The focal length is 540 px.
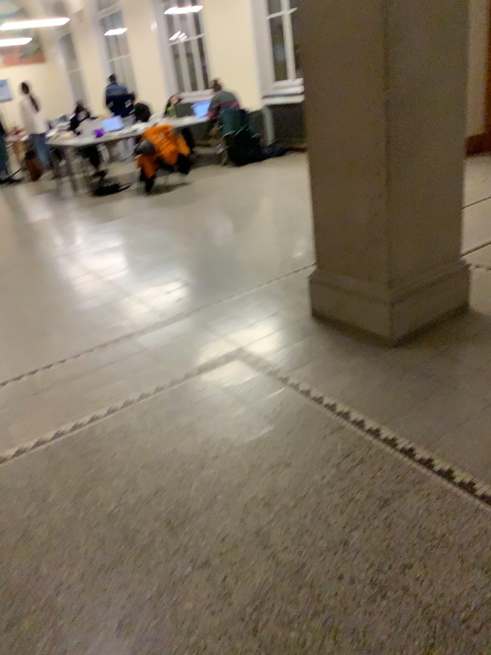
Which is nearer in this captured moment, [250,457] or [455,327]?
[250,457]

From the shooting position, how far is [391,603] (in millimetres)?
1442

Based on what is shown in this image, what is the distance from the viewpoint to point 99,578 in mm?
1644

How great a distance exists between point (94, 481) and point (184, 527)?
46 centimetres

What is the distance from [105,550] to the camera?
5.71 ft

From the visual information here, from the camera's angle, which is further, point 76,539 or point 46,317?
point 46,317

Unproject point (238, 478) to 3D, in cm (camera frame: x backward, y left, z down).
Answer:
(-196, 2, 57)

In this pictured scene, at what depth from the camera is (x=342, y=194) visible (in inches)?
107

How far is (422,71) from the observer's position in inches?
91.0

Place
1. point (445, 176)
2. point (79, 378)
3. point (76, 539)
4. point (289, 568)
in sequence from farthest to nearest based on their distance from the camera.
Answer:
point (79, 378) > point (445, 176) > point (76, 539) > point (289, 568)

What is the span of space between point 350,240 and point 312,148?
51cm

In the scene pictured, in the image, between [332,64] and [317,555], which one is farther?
[332,64]

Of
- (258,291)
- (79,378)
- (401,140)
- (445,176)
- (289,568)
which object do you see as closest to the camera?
(289,568)

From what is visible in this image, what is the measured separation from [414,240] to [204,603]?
186 centimetres

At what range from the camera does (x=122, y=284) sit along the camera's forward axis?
4.04 m

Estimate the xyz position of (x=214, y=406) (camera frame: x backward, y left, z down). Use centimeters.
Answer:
(-241, 13, 38)

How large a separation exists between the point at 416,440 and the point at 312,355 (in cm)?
80

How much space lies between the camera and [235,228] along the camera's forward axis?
4.96 metres

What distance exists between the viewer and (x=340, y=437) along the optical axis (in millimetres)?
2098

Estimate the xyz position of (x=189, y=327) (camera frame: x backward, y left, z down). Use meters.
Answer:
(-3.18, 0.32, 0.04)

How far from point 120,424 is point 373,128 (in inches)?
67.7

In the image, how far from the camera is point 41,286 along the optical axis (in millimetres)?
4289

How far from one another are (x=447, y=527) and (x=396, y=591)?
0.28 m
